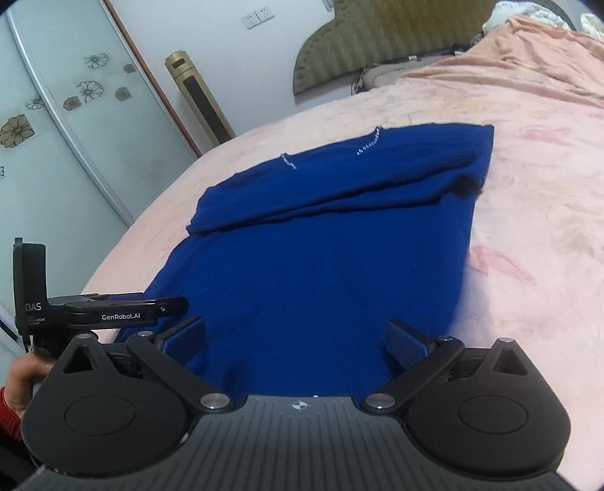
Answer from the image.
<question>Taking depth into account, what's the distance between the spot at pixel (138, 203) and the spot at pixel (138, 409)? Answer in cm.</question>
<answer>137.3cm</answer>
<question>What distance separates the spot at pixel (282, 315) from the camera? Answer in cm.</question>
<answer>22.6cm</answer>
<question>distance camera the spot at pixel (440, 312)
Answer in cm.</question>
<answer>16.4cm</answer>
<question>Give the depth of the spot at pixel (422, 218) relative to the camera. Answer in cm.</question>
<answer>23.2cm</answer>
<question>Tell me how much more distant the spot at pixel (204, 76) is than the spot at pixel (283, 327). Answer in cm.</question>
<answer>115.6cm</answer>
